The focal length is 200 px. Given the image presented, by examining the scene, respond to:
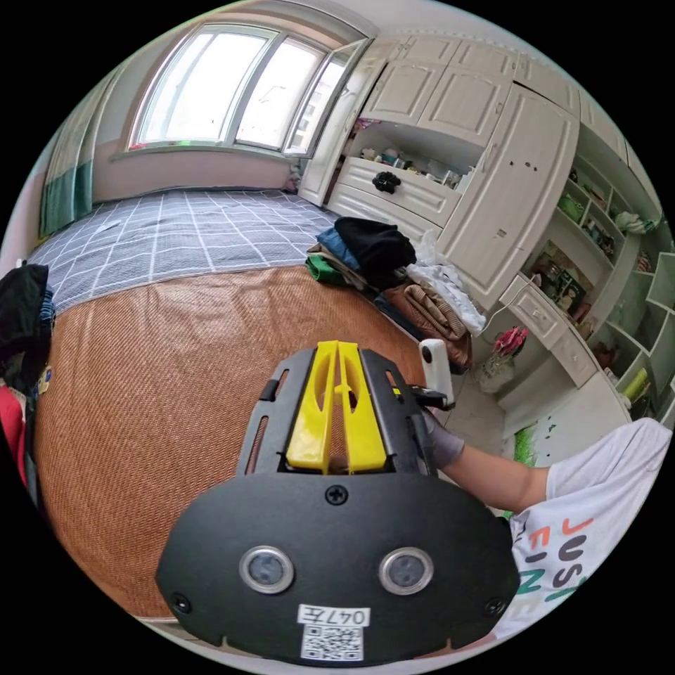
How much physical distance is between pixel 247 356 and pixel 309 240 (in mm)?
1517

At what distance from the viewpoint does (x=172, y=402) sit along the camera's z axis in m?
0.451

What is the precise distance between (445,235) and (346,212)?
1.477 meters

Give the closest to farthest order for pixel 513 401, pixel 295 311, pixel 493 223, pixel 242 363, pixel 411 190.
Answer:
pixel 242 363
pixel 295 311
pixel 493 223
pixel 411 190
pixel 513 401

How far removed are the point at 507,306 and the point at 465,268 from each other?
0.618m

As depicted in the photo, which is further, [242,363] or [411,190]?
[411,190]

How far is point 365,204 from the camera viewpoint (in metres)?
2.373

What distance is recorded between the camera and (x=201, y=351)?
24.25 inches

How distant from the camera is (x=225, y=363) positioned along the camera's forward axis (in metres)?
0.629

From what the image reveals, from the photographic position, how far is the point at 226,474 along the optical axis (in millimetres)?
396

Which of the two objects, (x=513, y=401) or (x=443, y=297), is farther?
(x=513, y=401)

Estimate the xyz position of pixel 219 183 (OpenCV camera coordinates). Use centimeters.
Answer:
(-195.1, -259.3, 221.1)

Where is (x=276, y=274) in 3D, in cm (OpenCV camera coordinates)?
(-38.6, -41.8, 113.1)

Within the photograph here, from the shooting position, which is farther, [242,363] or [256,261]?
[256,261]

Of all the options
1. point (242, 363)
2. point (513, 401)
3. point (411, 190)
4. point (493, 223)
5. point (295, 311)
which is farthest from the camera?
point (513, 401)

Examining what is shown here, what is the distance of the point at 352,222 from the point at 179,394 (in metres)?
1.292

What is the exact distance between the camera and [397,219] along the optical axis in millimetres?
2163

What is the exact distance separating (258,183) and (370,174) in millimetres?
2025

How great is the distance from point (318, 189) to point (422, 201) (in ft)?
5.858

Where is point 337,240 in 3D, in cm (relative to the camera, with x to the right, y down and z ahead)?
(-2.0, -69.0, 122.6)

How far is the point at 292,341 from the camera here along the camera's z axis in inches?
32.51

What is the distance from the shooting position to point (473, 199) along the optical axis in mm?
1493

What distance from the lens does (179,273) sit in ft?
2.713
